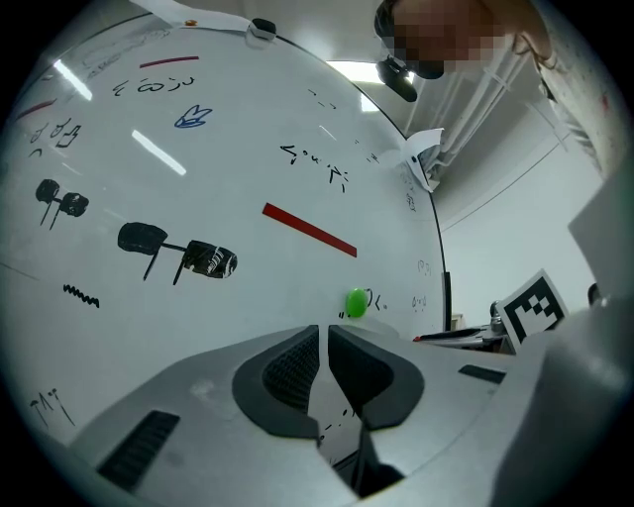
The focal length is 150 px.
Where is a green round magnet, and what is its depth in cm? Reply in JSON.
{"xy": [358, 300], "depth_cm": 13.8}
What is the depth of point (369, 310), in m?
0.160
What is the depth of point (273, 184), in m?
0.117
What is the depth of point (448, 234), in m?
2.146
